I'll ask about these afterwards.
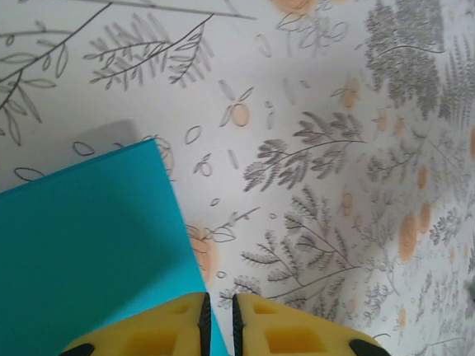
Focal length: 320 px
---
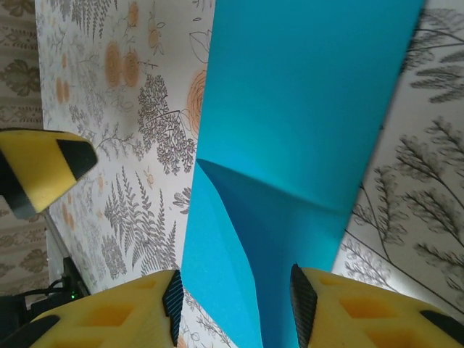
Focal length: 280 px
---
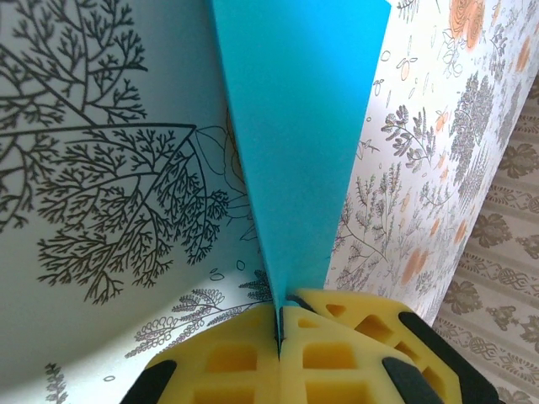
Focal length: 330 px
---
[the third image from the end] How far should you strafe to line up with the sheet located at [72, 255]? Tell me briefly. 42mm to the left or so.
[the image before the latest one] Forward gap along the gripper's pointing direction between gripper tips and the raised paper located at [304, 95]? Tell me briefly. About 47mm along the axis.
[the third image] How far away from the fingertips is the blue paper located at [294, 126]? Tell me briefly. 60mm from the fingertips.
